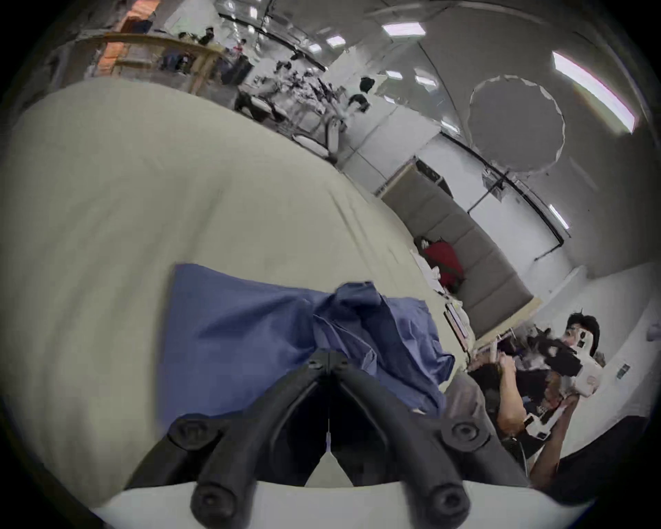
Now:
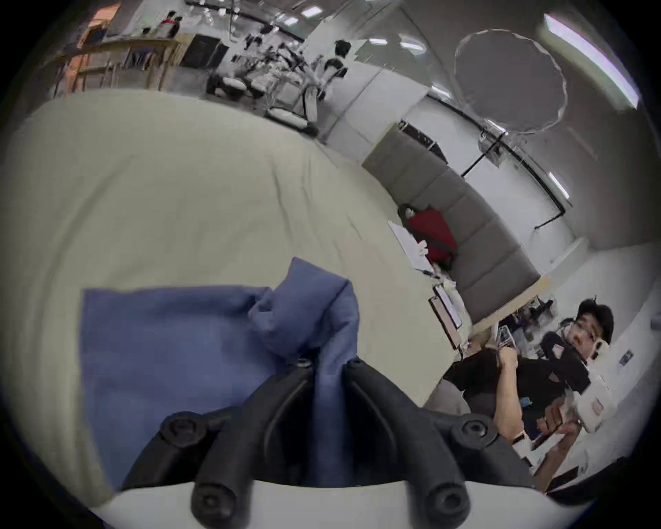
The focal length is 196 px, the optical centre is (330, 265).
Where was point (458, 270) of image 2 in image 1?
[463, 292]
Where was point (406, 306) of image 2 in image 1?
[430, 312]
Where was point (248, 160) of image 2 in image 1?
[315, 188]
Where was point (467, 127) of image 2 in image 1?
[473, 163]
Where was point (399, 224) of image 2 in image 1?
[417, 252]
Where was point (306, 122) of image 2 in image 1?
[327, 152]
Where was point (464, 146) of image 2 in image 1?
[470, 182]
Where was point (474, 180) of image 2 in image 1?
[479, 216]
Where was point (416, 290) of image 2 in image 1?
[434, 304]
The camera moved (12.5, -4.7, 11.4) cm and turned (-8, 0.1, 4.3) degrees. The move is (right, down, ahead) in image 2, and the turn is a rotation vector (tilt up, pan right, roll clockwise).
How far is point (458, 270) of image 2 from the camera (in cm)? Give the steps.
Same point in image 1: (463, 292)
Lens distortion: too large to triangulate
Depth by eye: about 71.6 cm
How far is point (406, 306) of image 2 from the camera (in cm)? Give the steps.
Same point in image 1: (430, 312)
Lens distortion: too large to triangulate
Depth by eye: about 40.5 cm
